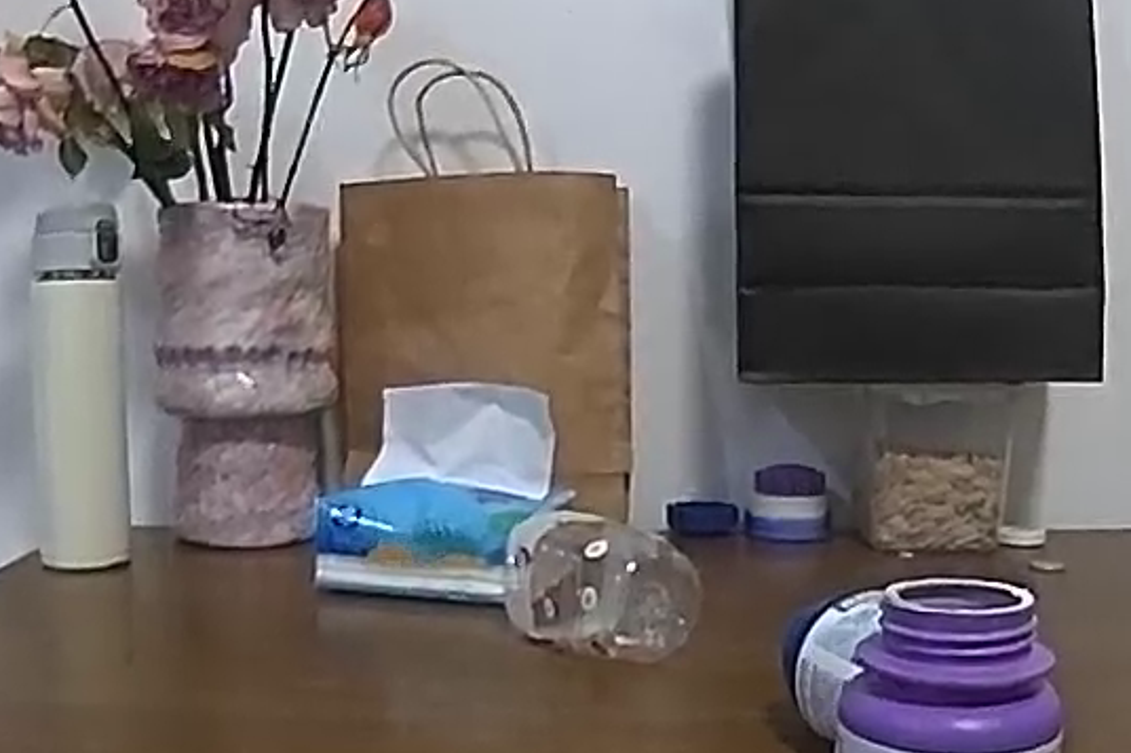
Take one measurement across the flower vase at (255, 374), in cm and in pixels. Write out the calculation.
Actual size ≈ 12.4 cm
Edge pixels: (157, 374), (334, 374)
Size in pixels = 334 − 157 = 177 px
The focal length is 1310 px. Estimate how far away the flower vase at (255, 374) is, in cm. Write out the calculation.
Depth = focal length × actual size ÷ size in pixels = 1310 × 12.4 ÷ 177 = 91.8 cm
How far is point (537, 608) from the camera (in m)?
0.648
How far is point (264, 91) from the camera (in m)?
0.807
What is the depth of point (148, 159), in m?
0.824
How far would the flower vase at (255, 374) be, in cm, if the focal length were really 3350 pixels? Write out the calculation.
Depth = focal length × actual size ÷ size in pixels = 3350 × 12.4 ÷ 177 = 234.7 cm
